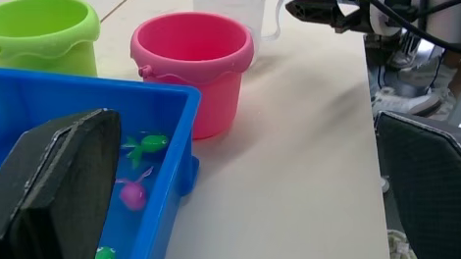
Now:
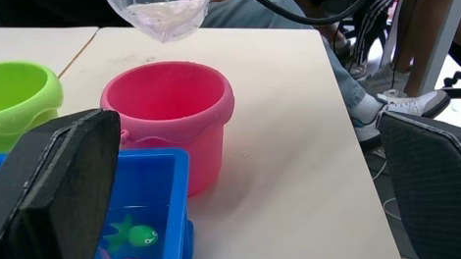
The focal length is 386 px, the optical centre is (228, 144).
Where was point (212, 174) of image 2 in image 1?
[225, 121]
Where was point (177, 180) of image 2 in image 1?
[185, 112]
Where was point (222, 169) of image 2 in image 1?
[236, 119]
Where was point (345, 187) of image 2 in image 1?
[349, 152]
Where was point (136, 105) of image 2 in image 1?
[162, 45]
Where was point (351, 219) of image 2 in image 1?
[348, 180]
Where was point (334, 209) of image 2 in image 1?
[334, 169]
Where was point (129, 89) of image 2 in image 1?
[160, 32]
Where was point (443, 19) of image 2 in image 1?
out of view
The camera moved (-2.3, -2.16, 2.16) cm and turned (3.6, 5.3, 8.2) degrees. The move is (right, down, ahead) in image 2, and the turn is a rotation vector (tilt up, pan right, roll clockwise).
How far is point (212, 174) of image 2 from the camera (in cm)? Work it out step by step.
Same point in image 1: (225, 121)
Lens distortion: small
Corrected for the turn = (225, 121) rotated by (-3.6, -5.3, -8.2) degrees = (188, 148)
Disparity in y = 148 - 174 = -26 px
Pixels from centre = 148 - 144 = 4 px
Depth = (focal length × move down - pixels from centre × move ahead) / disparity = (386 × (-2.16) - 4 × 2.16) / (-26) = (-833.76 - 8.64) / (-26) = -842.4 / (-26) = 32.4 cm
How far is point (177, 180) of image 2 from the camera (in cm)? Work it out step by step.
Same point in image 1: (185, 112)
Lens distortion: small
Corrected for the turn = (185, 112) rotated by (-3.6, -5.3, -8.2) degrees = (146, 145)
Disparity in y = 145 - 180 = -35 px
Pixels from centre = 145 - 144 = 1 px
Depth = (focal length × move down - pixels from centre × move ahead) / disparity = (386 × (-2.16) - 1 × 2.16) / (-35) = (-833.76 - 2.16) / (-35) = -835.92 / (-35) = 23.9 cm
